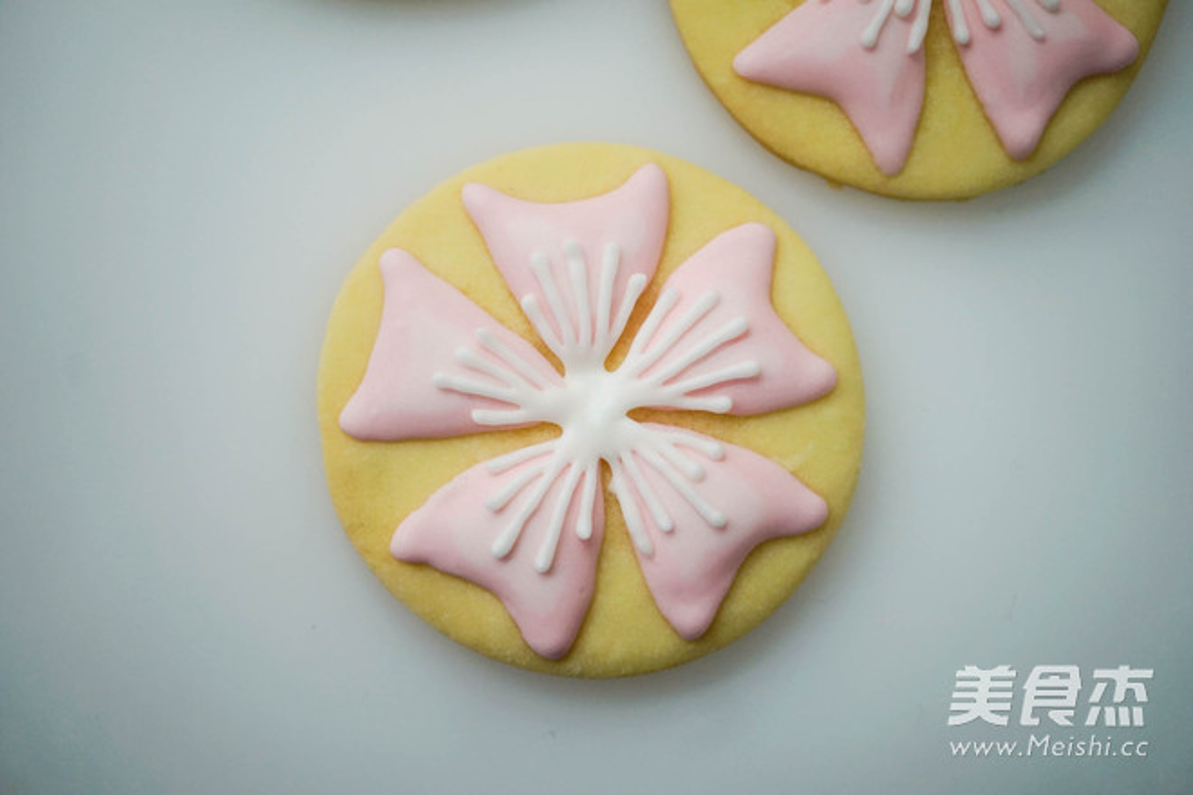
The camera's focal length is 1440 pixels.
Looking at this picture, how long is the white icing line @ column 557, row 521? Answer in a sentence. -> It measures roughly 0.5 inches.
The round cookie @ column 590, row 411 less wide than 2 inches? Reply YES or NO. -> NO
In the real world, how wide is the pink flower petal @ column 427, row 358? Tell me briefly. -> Close to 0.8 inches.
